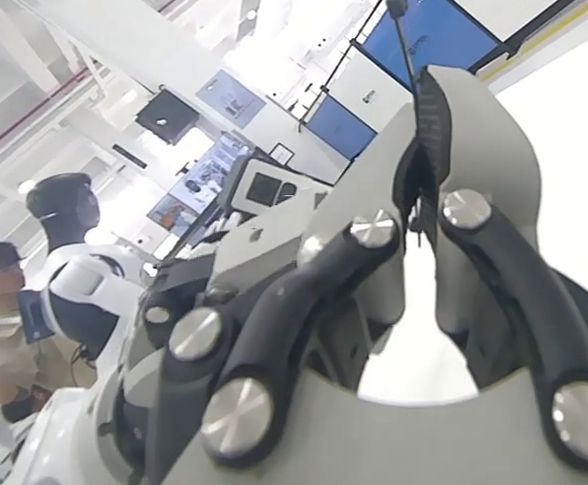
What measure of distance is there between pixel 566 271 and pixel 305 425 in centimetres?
30.9

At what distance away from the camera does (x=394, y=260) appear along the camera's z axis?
0.289 feet

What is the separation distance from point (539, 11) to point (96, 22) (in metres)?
2.905

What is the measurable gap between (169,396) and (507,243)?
56 millimetres

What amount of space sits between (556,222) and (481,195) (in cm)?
32.2

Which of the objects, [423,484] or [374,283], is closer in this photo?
[423,484]

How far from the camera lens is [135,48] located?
131.63 inches

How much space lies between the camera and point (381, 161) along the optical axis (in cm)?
10.7

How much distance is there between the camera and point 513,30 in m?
2.350

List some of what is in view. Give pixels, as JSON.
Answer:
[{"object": "zip tie", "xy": [403, 39]}]

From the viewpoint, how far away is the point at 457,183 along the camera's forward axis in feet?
0.298

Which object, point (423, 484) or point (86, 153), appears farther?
point (86, 153)

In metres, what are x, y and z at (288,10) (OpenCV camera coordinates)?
(-0.162, -2.822, 5.392)

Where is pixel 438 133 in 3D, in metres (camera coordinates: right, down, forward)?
(0.033, -0.024, 0.100)

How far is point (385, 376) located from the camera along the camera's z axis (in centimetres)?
50.3

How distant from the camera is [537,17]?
7.094ft

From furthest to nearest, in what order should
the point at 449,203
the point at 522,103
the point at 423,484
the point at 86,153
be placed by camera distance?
1. the point at 86,153
2. the point at 522,103
3. the point at 449,203
4. the point at 423,484

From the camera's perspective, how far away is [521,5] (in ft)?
7.091
